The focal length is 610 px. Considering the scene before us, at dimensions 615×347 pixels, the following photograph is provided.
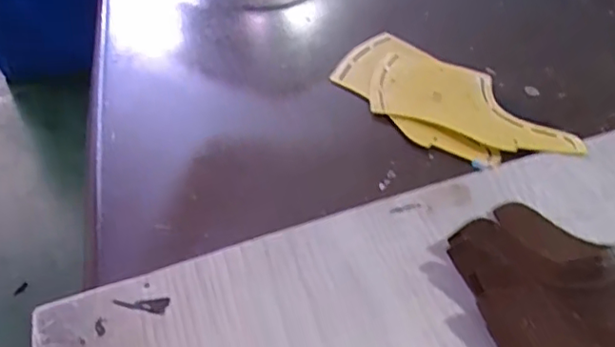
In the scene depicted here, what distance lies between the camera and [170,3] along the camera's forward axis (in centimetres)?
79.3

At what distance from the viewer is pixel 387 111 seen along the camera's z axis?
390 mm

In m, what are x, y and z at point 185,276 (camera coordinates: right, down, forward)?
(-0.059, 0.050, 0.293)

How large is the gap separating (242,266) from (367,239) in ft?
0.209

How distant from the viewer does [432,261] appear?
0.297 meters

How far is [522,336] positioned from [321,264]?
0.313ft

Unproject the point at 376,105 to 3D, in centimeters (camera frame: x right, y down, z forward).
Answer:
(4.5, -4.4, 39.6)

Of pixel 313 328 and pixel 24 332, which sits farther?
pixel 24 332

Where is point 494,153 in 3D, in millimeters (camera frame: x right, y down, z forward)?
(111, -12, 359)

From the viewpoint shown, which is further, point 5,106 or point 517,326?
point 5,106

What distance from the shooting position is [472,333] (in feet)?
0.889

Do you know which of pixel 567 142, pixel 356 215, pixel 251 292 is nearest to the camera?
pixel 251 292

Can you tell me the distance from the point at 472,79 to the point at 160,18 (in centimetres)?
53.7

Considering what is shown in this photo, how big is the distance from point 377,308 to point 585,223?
0.120 m

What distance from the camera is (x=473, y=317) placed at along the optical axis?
277 millimetres

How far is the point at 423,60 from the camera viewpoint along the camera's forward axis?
1.396 feet

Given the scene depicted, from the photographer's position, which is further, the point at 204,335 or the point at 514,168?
the point at 514,168

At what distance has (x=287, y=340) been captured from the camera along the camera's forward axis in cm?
26.9

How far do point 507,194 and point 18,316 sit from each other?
130.1cm

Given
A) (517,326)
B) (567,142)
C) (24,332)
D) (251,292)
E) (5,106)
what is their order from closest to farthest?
(517,326), (251,292), (567,142), (24,332), (5,106)

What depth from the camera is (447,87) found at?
0.406 meters

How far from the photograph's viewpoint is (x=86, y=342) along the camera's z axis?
0.890ft
